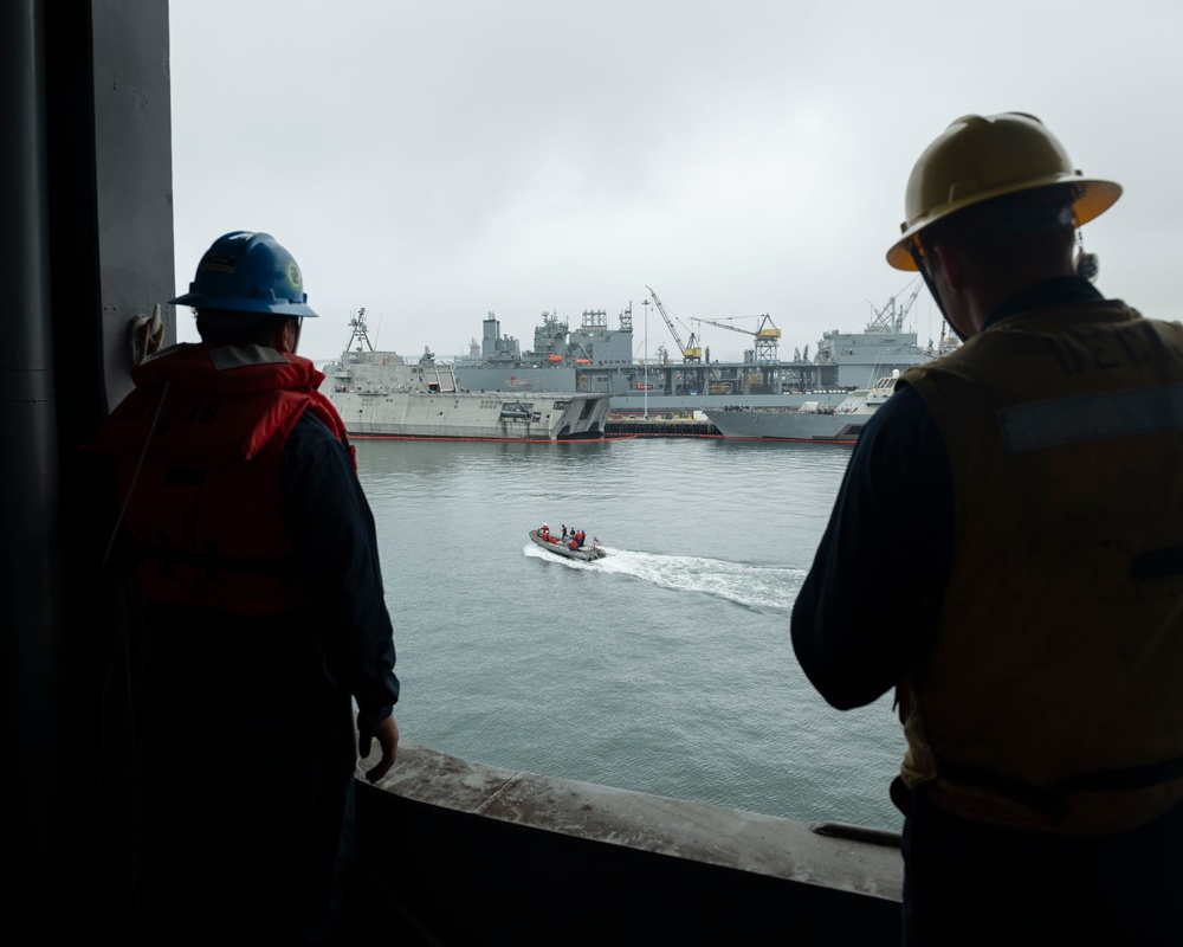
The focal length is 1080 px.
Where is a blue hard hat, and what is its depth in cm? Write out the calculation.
Location: (247, 277)
Edge pixels: (196, 274), (303, 282)
Span in the image = sqrt((303 - 196)**2 + (282 - 274)**2) = 107 px
Actual span ~ 22.0 cm
Depth = focal length * actual span / span in the image = 1080 * 22.0 / 107 = 222.1 cm
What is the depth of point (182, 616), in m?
2.186
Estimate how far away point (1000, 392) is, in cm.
198.8
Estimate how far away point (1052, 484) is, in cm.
198.0
